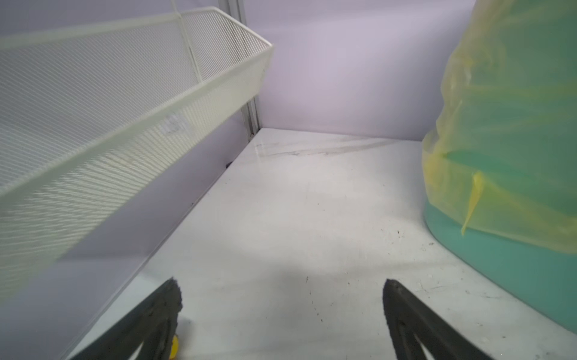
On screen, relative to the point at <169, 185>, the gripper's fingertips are lower.
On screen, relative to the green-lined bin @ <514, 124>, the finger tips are lower.
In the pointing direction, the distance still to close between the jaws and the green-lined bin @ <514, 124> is 6 cm.
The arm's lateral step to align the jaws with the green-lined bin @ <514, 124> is 14 cm right.
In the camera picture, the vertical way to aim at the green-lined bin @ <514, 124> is up.
